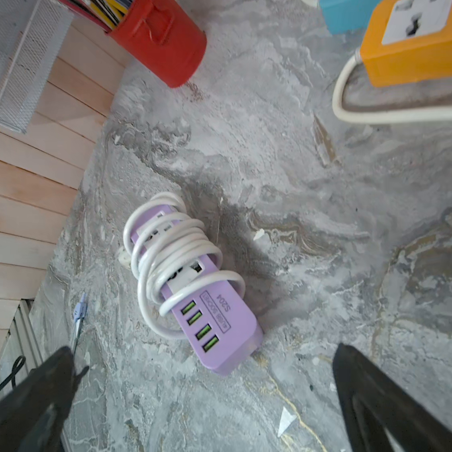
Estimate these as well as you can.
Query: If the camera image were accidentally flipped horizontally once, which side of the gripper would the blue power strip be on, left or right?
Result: Left.
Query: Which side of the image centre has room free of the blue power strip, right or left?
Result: Left.
